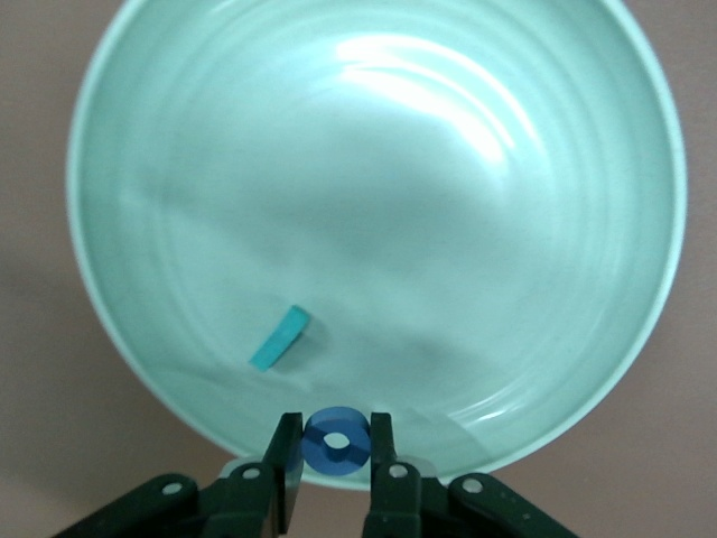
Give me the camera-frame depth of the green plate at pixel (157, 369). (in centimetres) 17.1
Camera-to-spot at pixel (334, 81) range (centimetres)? 14.4
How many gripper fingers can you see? Two
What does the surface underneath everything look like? A plain brownish surface
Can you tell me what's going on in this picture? A black gripper holds a blue ring at the edge of a shiny pale green round dish that has a small teal block in it.
